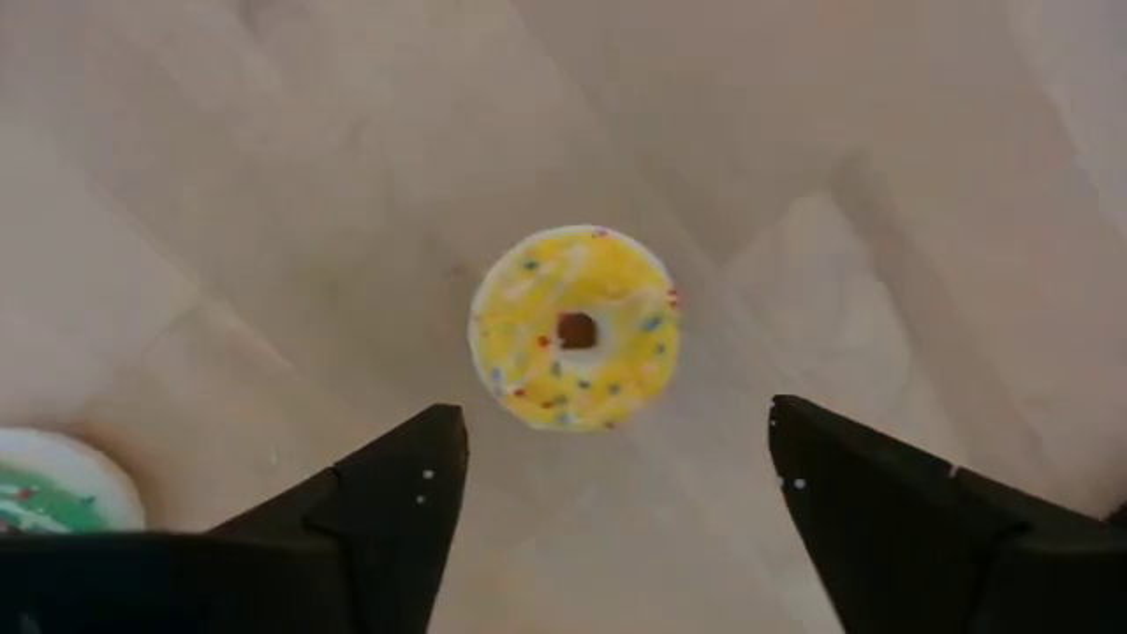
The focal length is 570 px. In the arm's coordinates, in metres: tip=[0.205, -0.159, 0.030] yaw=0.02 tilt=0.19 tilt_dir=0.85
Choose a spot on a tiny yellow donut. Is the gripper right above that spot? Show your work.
Tiny yellow donut: at (576, 330)
Spot straight below the gripper: (600, 383)
Error right in the image ≈ -0.005 m
Error up in the image ≈ 0.011 m
Image right, in the arm's axes = (cos(yaw), sin(yaw)) = (cos(0.02), sin(0.02)) = (1.000, 0.020)
Image up, in the arm's axes = (-sin(yaw), cos(yaw)) = (-0.020, 1.000)
Move = error right × image right + error up × image up = -0.005 × (1.000, 0.020) + 0.011 × (-0.020, 1.000) = (-0.005, 0.011) m
New position = tip + move = (0.205, -0.159) + (-0.005, 0.011) = (0.200, -0.148) m
Distance to move = √((-0.005)² + 0.011²) = 0.012 m
Lined up (within 0.02 m)? 0.012 < 0.02, so yes
